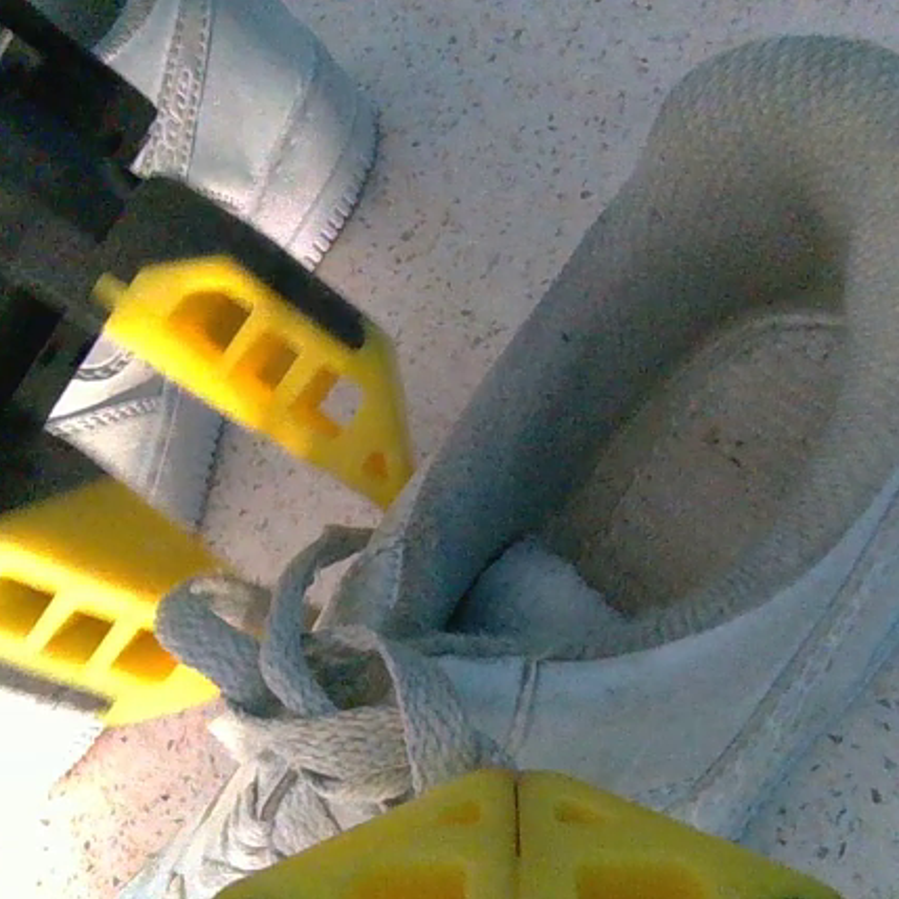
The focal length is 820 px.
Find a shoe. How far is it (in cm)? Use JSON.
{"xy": [688, 512], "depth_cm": 18.7}
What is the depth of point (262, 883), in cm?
6.7
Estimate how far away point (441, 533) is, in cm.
12.8
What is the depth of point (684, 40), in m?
0.258
